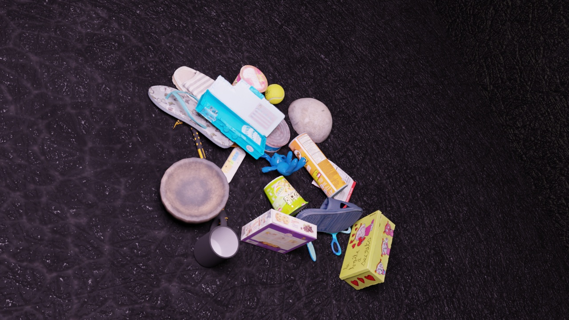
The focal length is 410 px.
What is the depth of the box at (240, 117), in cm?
115.6
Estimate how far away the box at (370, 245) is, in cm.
125.1
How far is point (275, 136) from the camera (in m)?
1.262
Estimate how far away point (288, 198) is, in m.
1.120
